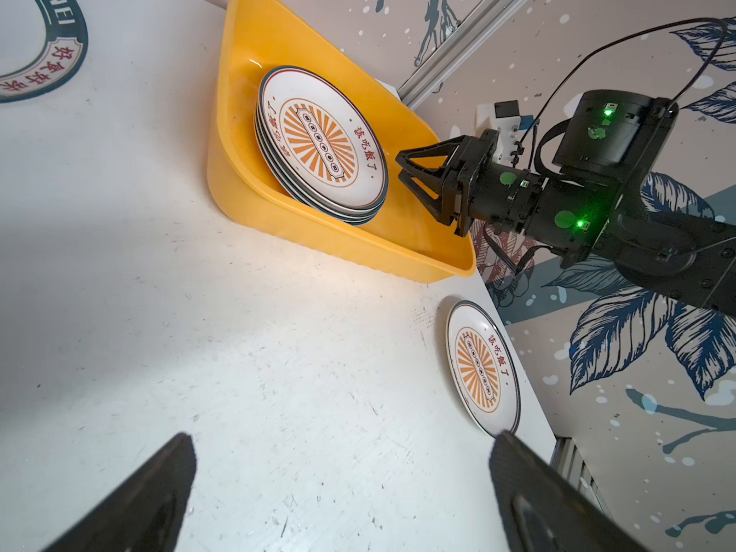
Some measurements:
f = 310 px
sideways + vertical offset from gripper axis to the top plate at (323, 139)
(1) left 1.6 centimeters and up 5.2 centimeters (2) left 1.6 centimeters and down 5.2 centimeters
(1) left 1.6 centimeters and up 5.2 centimeters
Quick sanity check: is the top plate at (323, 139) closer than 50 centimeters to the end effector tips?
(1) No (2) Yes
(2) Yes
